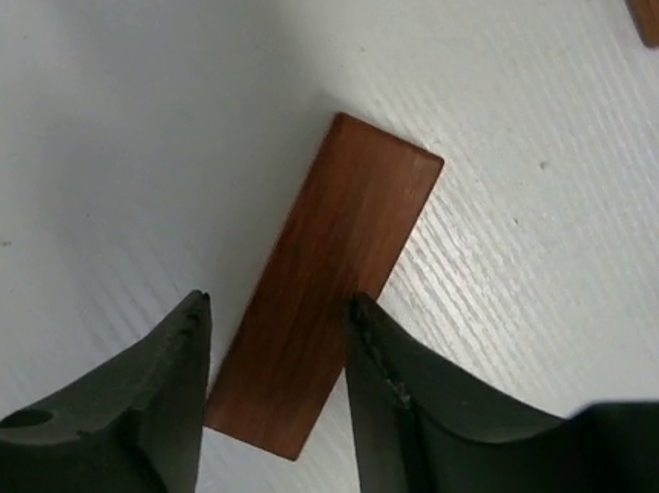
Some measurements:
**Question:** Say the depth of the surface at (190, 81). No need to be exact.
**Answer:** 15 centimeters.

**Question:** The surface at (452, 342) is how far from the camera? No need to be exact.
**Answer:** 17 centimeters.

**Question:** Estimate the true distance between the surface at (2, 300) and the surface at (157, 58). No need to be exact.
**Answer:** 8 centimeters.

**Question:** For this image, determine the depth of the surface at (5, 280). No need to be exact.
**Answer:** 16 centimeters.

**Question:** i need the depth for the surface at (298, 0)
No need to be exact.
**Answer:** 15 centimeters.

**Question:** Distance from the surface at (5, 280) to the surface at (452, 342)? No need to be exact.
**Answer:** 12 centimeters.

